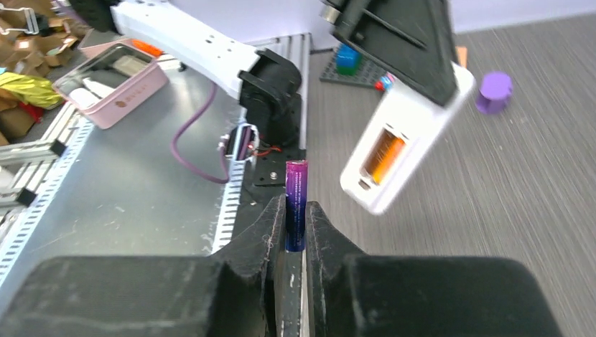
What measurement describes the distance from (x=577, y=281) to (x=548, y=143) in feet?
0.637

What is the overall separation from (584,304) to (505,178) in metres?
0.162

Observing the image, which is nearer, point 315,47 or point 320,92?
point 320,92

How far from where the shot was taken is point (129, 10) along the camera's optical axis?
411 mm

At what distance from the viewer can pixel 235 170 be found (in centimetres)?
51.6

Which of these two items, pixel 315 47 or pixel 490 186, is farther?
pixel 315 47

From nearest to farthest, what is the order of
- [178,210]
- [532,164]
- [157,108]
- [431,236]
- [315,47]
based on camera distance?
[431,236], [532,164], [178,210], [157,108], [315,47]

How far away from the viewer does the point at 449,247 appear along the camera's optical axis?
14.78 inches

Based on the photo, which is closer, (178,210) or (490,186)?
(490,186)

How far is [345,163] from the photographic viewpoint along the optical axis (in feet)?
1.580

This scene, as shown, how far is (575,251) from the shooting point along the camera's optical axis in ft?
1.130

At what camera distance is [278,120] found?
45.0 centimetres

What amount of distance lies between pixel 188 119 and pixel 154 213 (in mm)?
210

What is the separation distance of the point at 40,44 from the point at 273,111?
3.145 metres

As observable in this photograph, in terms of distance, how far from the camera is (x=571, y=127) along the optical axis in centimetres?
43.6

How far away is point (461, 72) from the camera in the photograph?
7.85 inches

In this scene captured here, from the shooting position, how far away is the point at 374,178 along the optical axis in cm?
25.5

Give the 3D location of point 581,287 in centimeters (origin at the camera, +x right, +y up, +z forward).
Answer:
(30.3, -12.7, 32.4)

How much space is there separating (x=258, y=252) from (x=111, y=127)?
0.697 metres

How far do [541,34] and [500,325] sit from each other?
28.71 inches

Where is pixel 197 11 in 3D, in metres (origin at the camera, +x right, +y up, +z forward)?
(-0.223, 0.349, 0.691)

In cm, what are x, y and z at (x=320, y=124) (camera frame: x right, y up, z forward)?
(4.0, 7.7, 54.2)

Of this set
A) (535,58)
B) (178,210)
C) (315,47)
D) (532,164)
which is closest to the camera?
(532,164)
